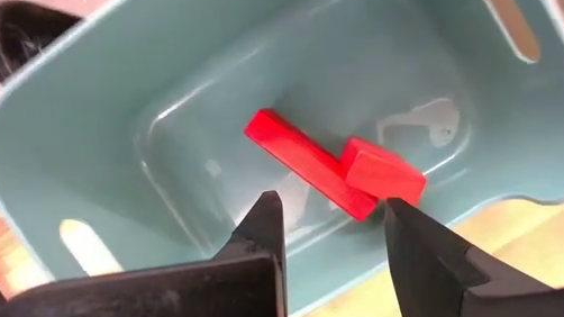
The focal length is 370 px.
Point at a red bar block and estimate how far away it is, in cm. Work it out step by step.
Position in the image: (270, 132)
Opposite edges: (253, 118), (373, 210)
Size in the image = √((373 - 253)² + (210 - 118)²) = 151 px
Real size ≈ 7.3 cm
Distance from the camera = focal length × real size / size in the image = 370 × 7.3 / 151 = 17.9 cm
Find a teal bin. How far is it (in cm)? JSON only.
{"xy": [347, 36], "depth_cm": 19.5}
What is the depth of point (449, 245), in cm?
7.5
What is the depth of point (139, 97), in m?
0.189
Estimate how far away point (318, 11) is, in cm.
19.4
